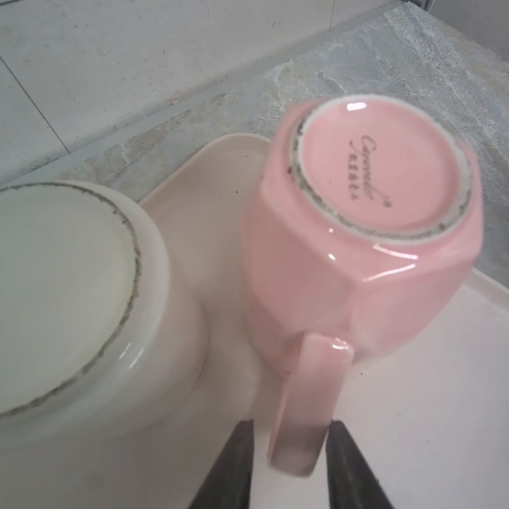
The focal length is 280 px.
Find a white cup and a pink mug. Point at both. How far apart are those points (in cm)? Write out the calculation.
White cup: at (51, 334), depth ≈ 7.6 cm
Pink mug: at (362, 219), depth ≈ 7.5 cm
Offset in the image plane ≈ 8.7 cm
Depth offset = 7.6 − 7.5 = 0.1 cm
Distance = √(offset in the image plane² + depth offset²) = √(8.7² + 0.1²) = 8.7 cm
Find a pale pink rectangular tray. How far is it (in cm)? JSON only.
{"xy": [459, 414], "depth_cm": 15.2}
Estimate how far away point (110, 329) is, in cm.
7.7
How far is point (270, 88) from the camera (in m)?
0.264
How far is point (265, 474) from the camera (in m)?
0.134
